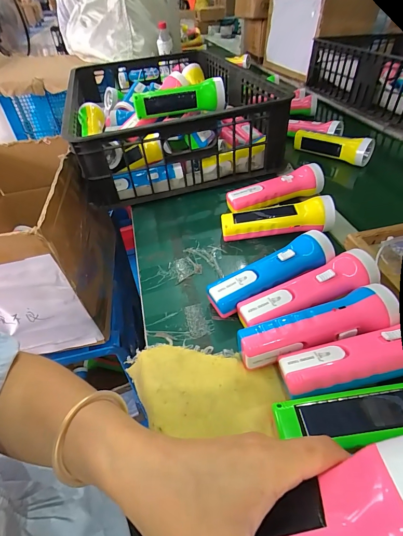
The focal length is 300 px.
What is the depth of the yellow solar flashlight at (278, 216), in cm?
44.7
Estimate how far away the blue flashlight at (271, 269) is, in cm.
36.8
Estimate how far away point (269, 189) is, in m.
0.48
